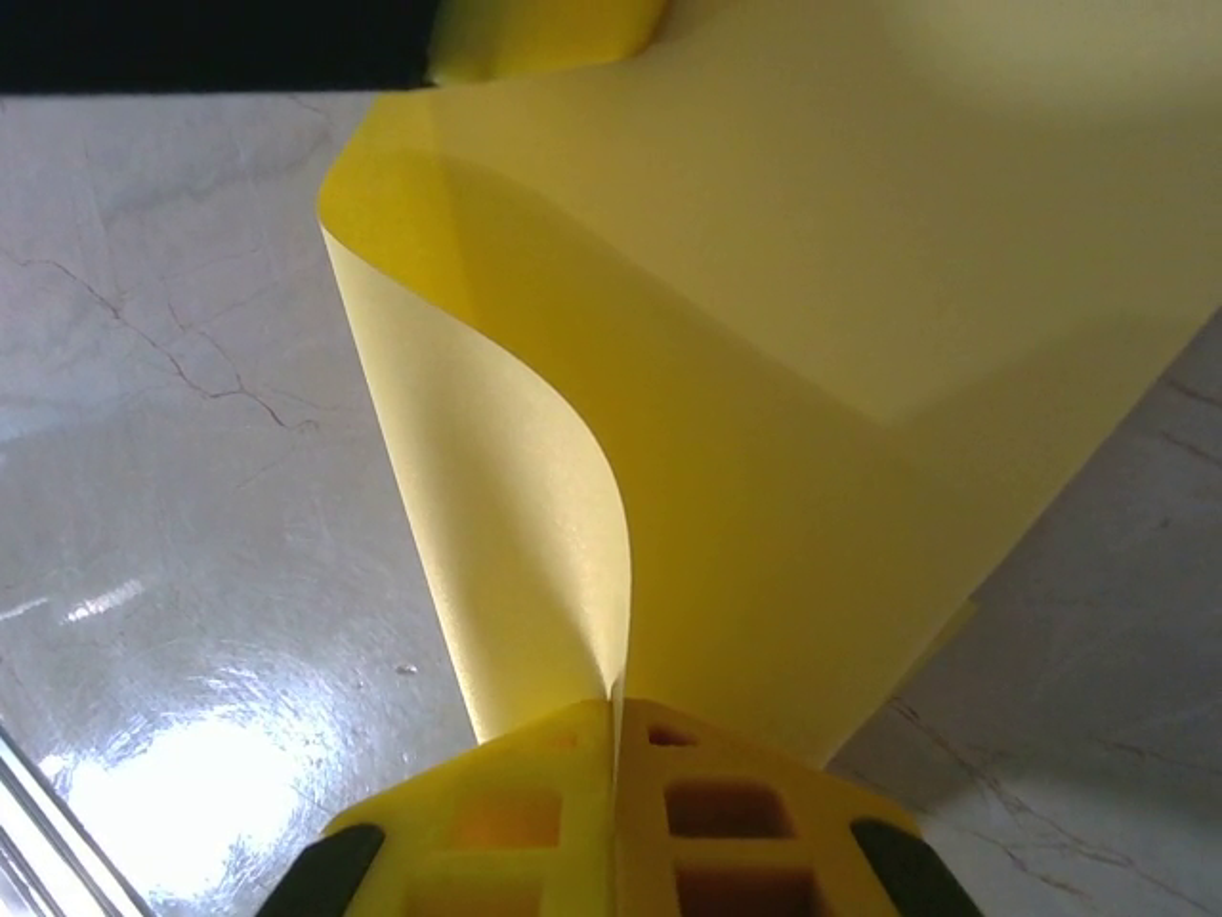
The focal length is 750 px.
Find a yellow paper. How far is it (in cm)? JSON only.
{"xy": [791, 295], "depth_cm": 7.8}
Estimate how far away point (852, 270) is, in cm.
7.5
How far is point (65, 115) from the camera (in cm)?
14.3
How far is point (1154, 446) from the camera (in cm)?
6.7
